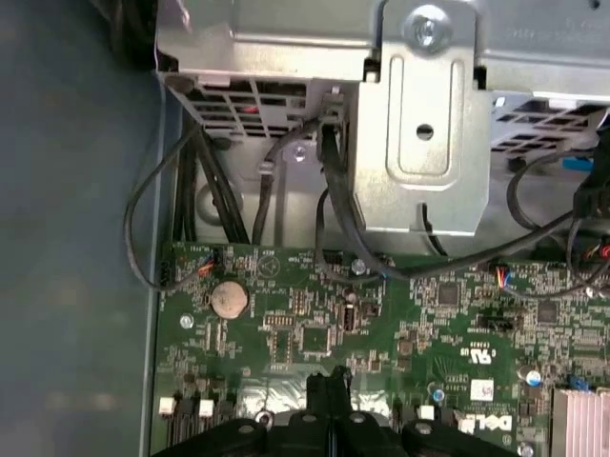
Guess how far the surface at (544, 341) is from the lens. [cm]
Roughly 21.6 cm.

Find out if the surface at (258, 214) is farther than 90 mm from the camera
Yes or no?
yes

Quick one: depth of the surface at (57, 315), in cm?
12.7 cm or so.

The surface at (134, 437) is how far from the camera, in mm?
Estimated at 195 mm.

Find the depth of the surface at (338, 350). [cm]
About 21.4 cm.

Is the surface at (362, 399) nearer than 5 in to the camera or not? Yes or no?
no

